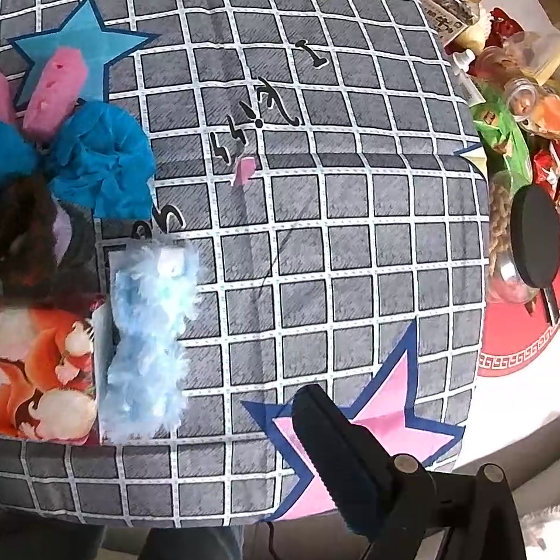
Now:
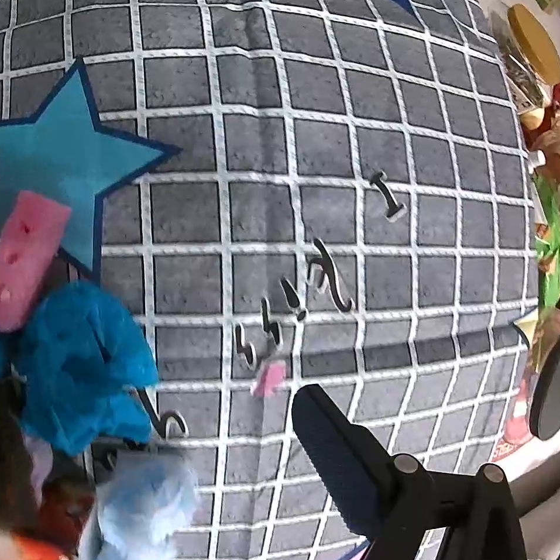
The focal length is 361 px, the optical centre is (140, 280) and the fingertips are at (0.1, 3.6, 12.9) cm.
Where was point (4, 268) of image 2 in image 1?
[43, 91]
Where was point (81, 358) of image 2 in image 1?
[97, 148]
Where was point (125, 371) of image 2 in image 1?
[130, 156]
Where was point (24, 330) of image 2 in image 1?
[55, 138]
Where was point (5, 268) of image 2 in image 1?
[44, 90]
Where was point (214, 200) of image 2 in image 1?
[184, 59]
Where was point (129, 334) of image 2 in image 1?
[132, 130]
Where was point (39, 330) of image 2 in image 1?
[66, 131]
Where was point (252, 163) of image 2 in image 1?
[208, 38]
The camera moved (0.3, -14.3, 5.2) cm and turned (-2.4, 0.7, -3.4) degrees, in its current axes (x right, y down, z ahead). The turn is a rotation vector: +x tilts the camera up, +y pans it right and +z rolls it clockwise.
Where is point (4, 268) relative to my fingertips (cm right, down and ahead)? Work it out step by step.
Match in image 1: (43, 91)
Lens distortion: too large to triangulate
Depth ≈ 16.6 cm
Right of the camera ≈ -6.6 cm
Down from the camera ≈ -0.6 cm
Offset = (right, down, depth) - fingertips = (-6.6, -0.6, 16.6) - (0.1, 3.6, 12.9) = (-6.7, -4.2, 3.7) cm
Is that point where the fingertips would close? no
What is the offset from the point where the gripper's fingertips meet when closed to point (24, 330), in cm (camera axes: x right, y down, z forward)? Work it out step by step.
Match in image 1: (55, 138)
Lens distortion: too large to triangulate
Depth ≈ 18.1 cm
Right of the camera ≈ -6.0 cm
Down from the camera ≈ 2.6 cm
Offset = (right, down, depth) - fingertips = (-6.0, 2.6, 18.1) - (0.1, 3.6, 12.9) = (-6.1, -1.0, 5.2) cm
Is that point where the fingertips would close? no
